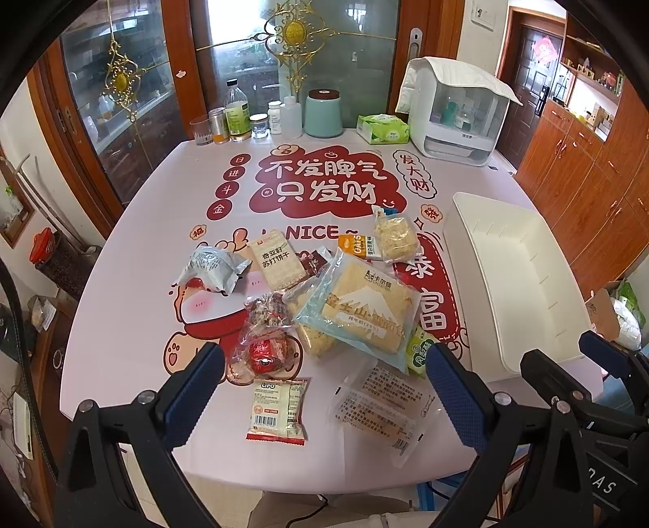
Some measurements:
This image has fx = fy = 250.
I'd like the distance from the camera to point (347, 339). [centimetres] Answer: 27.9 centimetres.
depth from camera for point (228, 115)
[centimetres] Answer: 55.3 centimetres.
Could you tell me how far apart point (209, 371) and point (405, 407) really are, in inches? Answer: 8.5 inches.
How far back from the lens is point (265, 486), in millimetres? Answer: 205 millimetres.
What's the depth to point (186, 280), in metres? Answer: 0.321 metres.
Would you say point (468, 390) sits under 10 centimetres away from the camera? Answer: Yes.
